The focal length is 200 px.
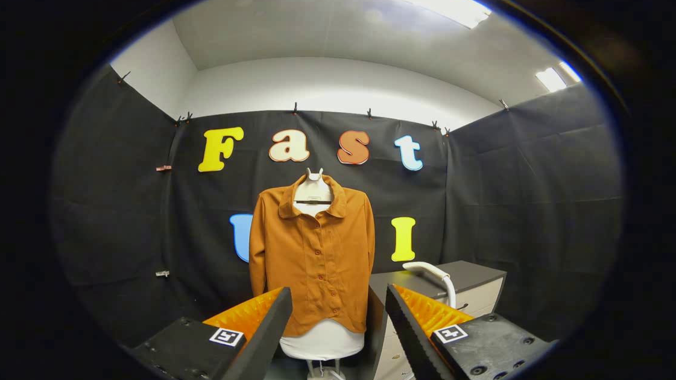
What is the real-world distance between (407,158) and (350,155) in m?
0.40

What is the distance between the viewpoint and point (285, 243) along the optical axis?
23.31 inches

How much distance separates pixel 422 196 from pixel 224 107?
1.65m

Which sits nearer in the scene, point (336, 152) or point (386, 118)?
point (336, 152)

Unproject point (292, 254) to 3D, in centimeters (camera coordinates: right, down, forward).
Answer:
(-14.7, 23.3, 58.7)

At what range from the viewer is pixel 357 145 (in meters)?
1.21

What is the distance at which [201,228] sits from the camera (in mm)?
853

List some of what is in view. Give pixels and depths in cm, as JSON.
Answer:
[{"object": "grey-topped cabinet", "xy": [473, 274], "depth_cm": 56.2}, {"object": "white dress form", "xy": [321, 345], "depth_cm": 47.6}]

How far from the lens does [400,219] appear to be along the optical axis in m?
1.18

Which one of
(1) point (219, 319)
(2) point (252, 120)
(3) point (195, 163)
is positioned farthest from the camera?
(2) point (252, 120)

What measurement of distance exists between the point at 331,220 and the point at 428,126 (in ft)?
4.22

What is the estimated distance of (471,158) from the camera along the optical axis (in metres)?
1.19

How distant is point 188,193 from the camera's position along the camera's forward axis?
0.87m

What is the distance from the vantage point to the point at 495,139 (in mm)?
1008

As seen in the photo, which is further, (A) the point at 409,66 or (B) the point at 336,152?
(A) the point at 409,66

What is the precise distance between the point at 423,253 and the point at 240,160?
1311 millimetres

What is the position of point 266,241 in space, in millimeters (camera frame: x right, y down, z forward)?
(-230, 185, 582)

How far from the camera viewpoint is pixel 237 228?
0.91m
